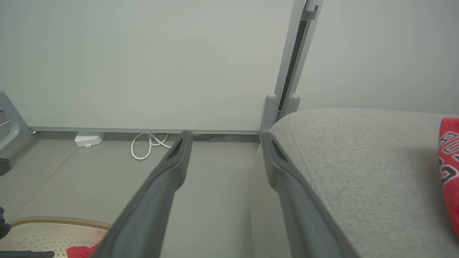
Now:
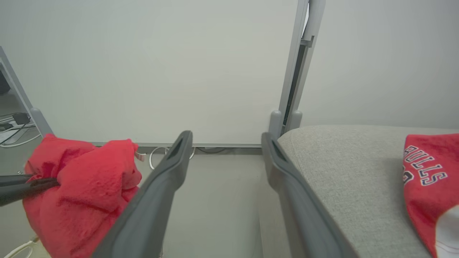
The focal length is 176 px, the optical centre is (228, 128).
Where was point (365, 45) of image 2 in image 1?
[373, 19]
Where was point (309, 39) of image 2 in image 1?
[312, 9]
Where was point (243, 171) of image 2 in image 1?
[234, 159]
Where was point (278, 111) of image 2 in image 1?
[274, 95]
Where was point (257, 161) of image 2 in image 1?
[250, 148]
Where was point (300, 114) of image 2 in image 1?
[298, 99]
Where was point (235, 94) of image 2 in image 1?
[225, 74]
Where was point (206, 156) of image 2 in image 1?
[194, 143]
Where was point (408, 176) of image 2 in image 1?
[451, 172]
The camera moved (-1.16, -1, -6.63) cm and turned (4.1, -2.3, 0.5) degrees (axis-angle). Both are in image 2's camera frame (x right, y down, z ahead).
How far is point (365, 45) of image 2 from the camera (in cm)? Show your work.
In image 1: (373, 19)
Lens distortion: too large to triangulate
Estimated depth ~ 52.8 cm
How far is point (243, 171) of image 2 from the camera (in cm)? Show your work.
In image 1: (234, 159)
Lens distortion: small
Corrected for the turn = (234, 159) rotated by (-4.1, 2.3, -0.5) degrees = (242, 172)
Shift in x = 242 - 243 = -1 px, too small to triangulate
Estimated depth ~ 72.8 cm
